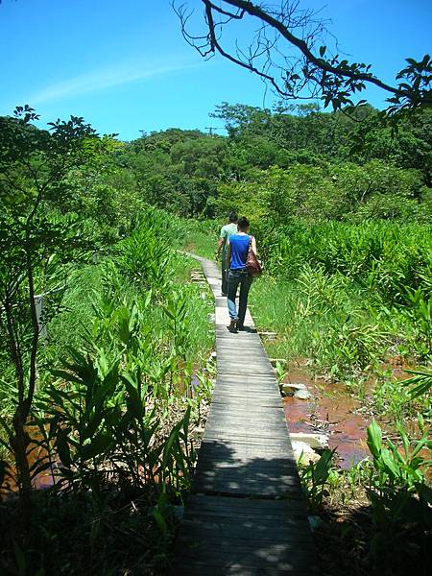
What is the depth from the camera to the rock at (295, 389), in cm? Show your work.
Opposite edges: (279, 390), (308, 390)
Actual span across the view ≈ 33.5 cm
Apparent span = 308 - 279 = 29 px
Focal length ≈ 500 px
Distance from the camera = focal length × actual span / apparent span = 500 × 33.5 / 29 = 577.6 cm
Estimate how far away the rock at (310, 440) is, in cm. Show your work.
Opposite edges: (289, 437), (328, 440)
Actual span across the view ≈ 35.7 cm
Apparent span = √((328 - 289)² + (440 - 437)²) = 39 px
Distance from the camera = focal length × actual span / apparent span = 500 × 35.7 / 39 = 457.7 cm
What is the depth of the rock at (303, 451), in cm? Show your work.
Opposite edges: (293, 455), (319, 455)
Actual span across the view ≈ 22.3 cm
Apparent span = 319 - 293 = 26 px
Distance from the camera = focal length × actual span / apparent span = 500 × 22.3 / 26 = 428.8 cm
